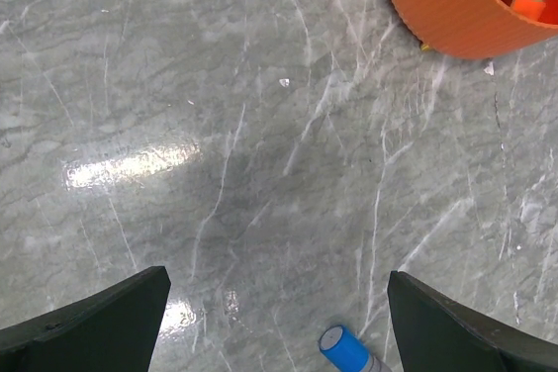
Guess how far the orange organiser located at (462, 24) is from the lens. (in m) Approx. 0.241 m
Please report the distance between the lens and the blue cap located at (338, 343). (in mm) Approx. 291 mm
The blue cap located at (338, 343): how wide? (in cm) Approx. 2.6 cm
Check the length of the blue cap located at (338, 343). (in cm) Approx. 4.0 cm
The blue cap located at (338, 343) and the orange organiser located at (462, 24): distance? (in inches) Approx. 9.1 in
